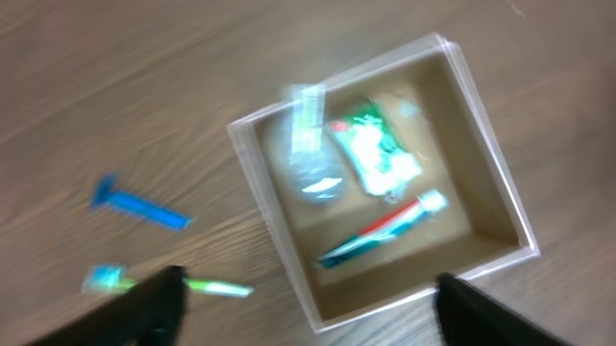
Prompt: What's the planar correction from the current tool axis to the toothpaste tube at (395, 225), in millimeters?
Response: 93 millimeters to the right, 127 millimeters down

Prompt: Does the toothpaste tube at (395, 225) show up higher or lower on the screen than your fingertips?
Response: higher

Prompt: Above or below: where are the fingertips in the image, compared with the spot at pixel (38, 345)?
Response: above

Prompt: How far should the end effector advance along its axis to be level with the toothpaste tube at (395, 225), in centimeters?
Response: 21.0 centimeters

